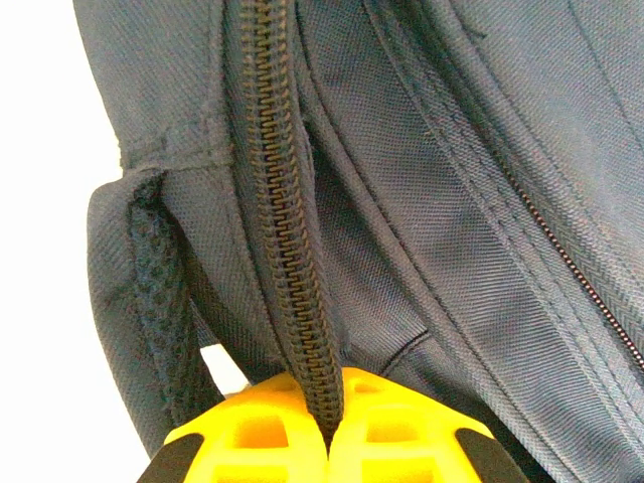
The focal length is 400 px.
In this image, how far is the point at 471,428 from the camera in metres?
0.063

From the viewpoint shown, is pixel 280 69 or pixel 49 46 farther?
pixel 49 46

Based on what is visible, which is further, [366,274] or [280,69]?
[366,274]

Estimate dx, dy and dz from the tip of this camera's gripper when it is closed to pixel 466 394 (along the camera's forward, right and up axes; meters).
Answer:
(0.004, 0.034, -0.003)

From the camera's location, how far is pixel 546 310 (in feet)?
0.296

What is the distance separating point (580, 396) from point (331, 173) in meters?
0.080

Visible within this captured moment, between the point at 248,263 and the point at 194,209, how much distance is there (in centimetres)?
1.4

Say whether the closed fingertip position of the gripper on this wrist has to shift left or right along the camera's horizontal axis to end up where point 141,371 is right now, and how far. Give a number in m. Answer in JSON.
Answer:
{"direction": "left", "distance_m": 0.038}

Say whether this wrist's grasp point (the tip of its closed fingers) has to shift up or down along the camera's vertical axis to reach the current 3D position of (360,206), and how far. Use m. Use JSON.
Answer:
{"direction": "up", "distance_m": 0.042}

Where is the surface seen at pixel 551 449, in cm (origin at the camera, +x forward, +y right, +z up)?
(9.7, 5.7, -5.2)

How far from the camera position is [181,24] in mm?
68

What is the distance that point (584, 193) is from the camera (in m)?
0.084

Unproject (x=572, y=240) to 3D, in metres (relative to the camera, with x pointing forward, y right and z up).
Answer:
(0.084, 0.054, 0.000)

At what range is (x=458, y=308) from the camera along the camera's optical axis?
0.298 feet

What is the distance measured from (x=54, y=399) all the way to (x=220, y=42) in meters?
0.122

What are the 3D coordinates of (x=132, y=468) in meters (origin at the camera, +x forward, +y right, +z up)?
(0.141, -0.069, -0.082)

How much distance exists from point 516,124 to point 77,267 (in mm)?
123

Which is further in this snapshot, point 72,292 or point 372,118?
point 72,292

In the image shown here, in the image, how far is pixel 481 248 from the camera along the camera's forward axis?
0.089 meters

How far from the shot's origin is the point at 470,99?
0.257ft

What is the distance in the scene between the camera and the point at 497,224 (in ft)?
0.284

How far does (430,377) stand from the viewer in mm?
97

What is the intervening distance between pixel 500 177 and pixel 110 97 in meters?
0.081

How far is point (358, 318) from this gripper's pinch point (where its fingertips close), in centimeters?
1.8

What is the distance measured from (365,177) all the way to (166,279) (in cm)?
4.6
